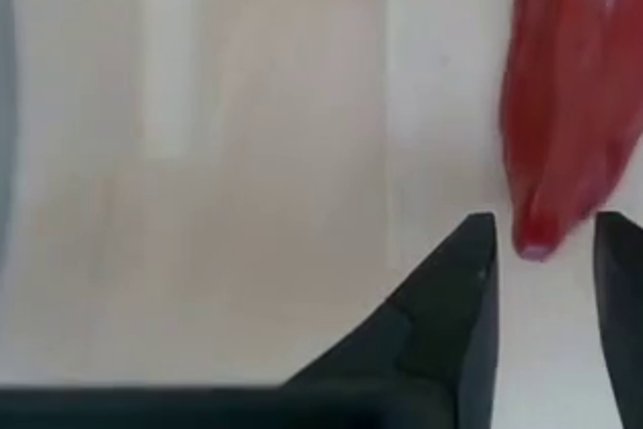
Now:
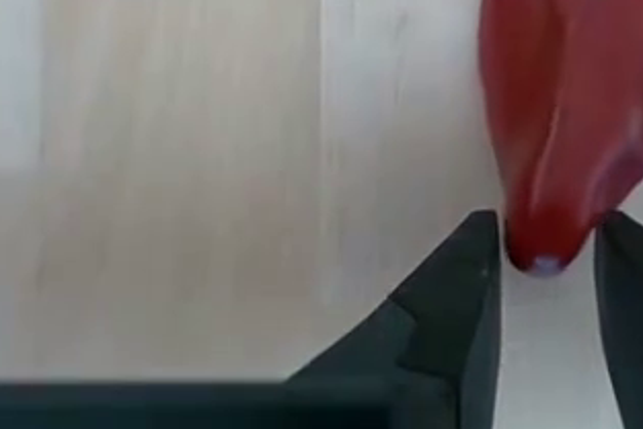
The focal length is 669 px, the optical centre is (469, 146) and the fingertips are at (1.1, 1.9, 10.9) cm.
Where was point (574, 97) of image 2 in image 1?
[564, 139]
